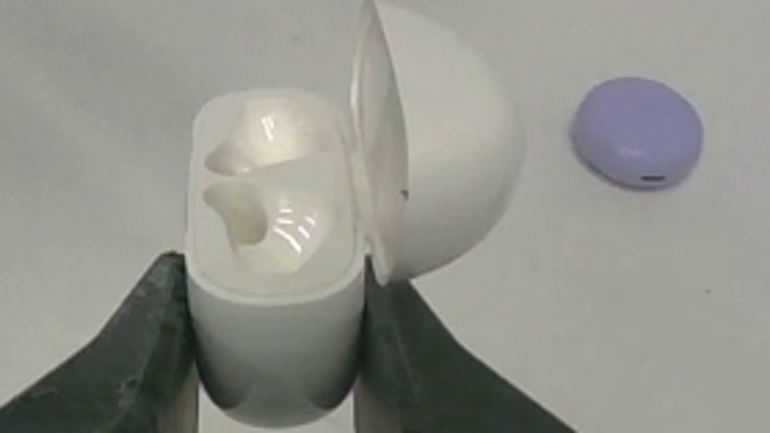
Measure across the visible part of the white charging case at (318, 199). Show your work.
True size ≈ 4.5 cm
Edges: (195, 342), (458, 40)
Apparent size = √((458 − 195)² + (342 − 40)²) = 400 px
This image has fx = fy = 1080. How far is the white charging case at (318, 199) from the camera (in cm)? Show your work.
Distance from the camera = focal length × true size ÷ apparent size = 1080 × 4.5 ÷ 400 = 12.2 cm
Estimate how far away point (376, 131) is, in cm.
12.4
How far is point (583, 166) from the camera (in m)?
0.423
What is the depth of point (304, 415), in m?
0.125
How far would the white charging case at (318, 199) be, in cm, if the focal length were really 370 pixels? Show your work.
Distance from the camera = focal length × true size ÷ apparent size = 370 × 4.5 ÷ 400 = 4.2 cm
